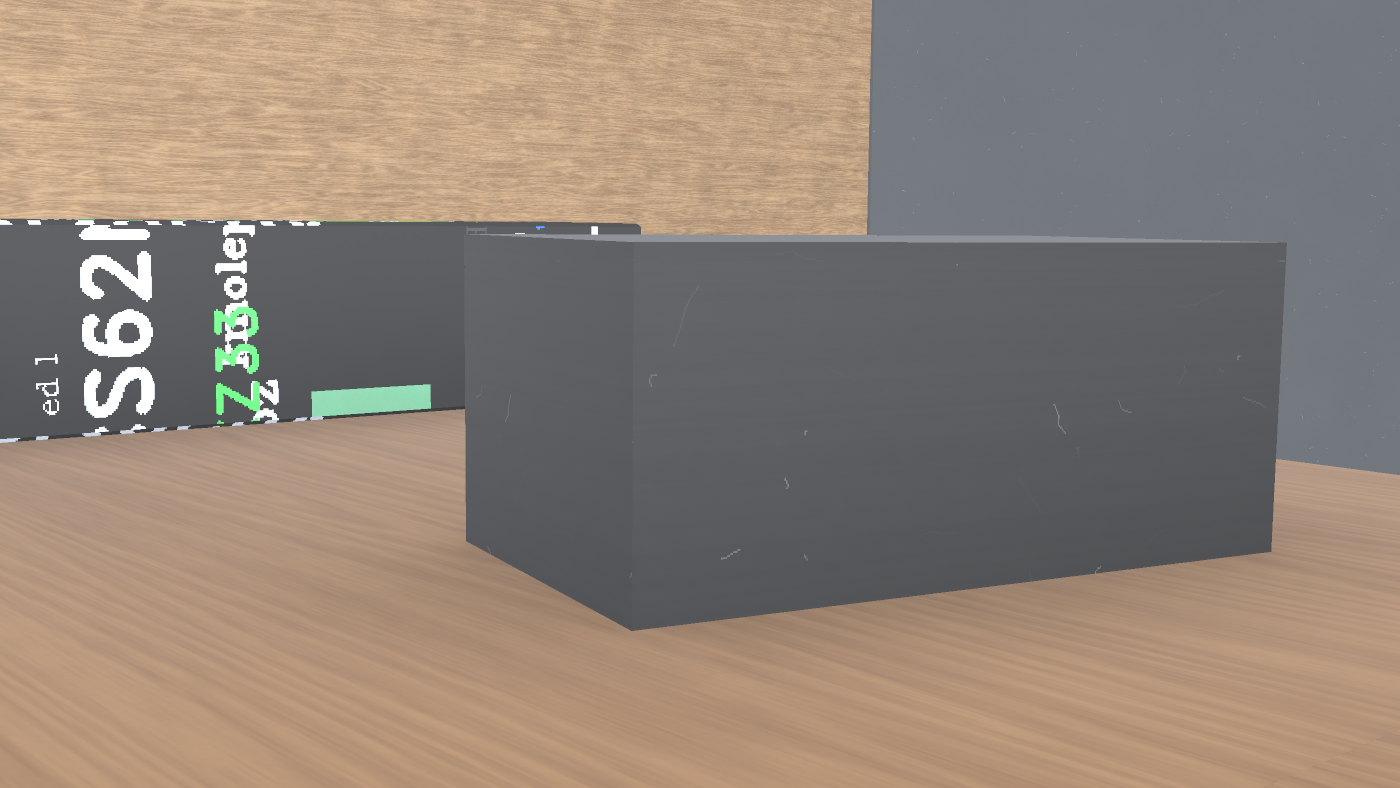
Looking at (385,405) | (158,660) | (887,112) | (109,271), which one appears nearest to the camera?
(158,660)

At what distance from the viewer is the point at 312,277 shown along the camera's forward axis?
338mm

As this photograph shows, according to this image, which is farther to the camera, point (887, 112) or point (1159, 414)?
point (887, 112)

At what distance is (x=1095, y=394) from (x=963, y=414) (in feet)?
0.07

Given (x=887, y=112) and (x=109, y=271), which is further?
(x=887, y=112)

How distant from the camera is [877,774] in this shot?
0.13 metres

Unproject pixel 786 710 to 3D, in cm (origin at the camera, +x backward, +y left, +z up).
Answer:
(-14.6, -0.8, -2.9)

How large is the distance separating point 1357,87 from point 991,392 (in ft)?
1.53

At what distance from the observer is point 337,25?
3262mm

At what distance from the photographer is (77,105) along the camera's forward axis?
2.93 meters

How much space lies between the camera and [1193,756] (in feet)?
0.44

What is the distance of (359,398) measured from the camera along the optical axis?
0.35m

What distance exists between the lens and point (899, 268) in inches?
7.24

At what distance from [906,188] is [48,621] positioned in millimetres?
456

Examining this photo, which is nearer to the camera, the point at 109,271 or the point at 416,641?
the point at 416,641

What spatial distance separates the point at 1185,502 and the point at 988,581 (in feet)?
0.11

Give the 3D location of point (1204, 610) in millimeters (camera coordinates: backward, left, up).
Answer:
(-184, -58, -25)

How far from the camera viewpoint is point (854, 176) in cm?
431.7

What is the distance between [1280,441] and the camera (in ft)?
1.99

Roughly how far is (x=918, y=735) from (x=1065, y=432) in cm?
6.9

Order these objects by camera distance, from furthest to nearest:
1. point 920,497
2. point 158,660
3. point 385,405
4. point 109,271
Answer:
1. point 385,405
2. point 109,271
3. point 920,497
4. point 158,660

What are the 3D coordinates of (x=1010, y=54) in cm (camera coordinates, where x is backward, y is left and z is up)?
(-58.9, -11.4, 12.5)

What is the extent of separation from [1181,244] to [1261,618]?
5.0cm
